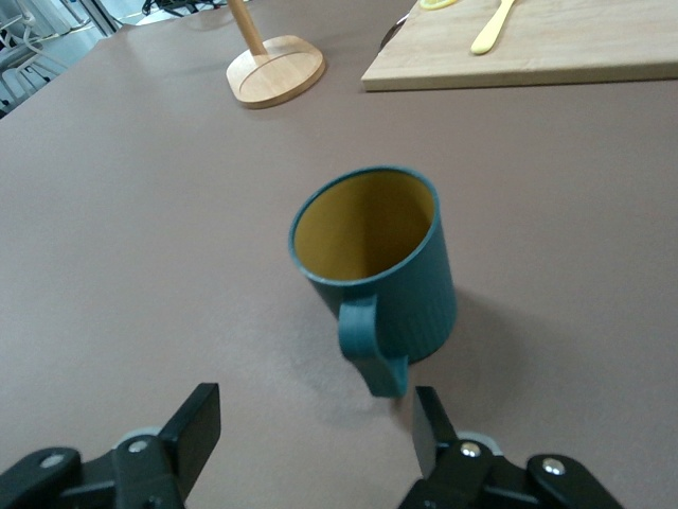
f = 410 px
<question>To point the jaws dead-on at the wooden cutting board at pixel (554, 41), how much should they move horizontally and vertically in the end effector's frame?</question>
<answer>Right: 21.8 cm and up: 25.3 cm.</answer>
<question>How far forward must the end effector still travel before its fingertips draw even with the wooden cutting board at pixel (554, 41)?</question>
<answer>25.8 cm.</answer>
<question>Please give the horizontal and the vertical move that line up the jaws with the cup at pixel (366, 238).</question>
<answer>Right: 2.6 cm and up: 6.6 cm.</answer>
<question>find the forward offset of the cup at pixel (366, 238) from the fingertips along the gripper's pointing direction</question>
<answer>11.9 cm.</answer>
